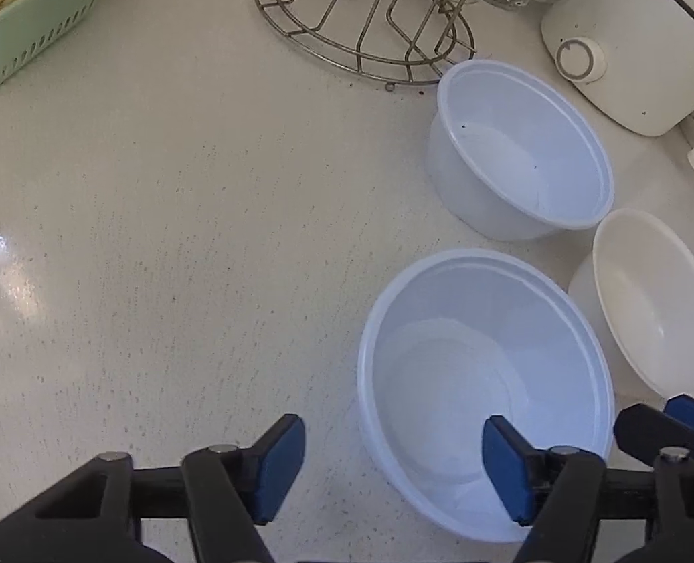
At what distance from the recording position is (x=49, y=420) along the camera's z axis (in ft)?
0.55

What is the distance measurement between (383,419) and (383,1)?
0.31 metres

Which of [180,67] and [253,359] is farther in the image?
[180,67]

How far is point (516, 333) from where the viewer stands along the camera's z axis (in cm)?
22.2

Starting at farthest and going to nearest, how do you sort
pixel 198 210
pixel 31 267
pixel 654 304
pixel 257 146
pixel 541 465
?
pixel 654 304, pixel 257 146, pixel 198 210, pixel 31 267, pixel 541 465

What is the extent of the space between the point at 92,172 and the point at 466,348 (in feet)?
0.65

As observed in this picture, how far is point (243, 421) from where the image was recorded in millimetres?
194

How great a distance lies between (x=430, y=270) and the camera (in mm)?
195

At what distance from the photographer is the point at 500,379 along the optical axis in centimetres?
22.5

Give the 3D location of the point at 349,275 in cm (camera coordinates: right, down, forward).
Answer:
(0.1, -0.3, 23.7)

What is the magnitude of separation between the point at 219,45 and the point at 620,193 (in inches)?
11.97

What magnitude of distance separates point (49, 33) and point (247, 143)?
5.54 inches

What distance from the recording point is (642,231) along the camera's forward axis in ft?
0.87

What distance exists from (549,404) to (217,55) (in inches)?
10.31

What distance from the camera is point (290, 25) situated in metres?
0.30

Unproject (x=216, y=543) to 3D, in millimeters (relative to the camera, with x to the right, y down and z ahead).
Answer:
(-20, 39, 66)

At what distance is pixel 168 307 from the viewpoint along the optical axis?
20.3 centimetres

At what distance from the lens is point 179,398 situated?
189mm

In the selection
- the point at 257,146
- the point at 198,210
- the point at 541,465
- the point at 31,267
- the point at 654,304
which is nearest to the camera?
the point at 541,465

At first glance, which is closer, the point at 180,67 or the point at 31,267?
the point at 31,267

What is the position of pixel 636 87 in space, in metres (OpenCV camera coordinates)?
(0.235, -0.166, 0.345)

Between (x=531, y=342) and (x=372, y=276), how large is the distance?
0.08 meters

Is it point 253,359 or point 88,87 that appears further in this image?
point 88,87
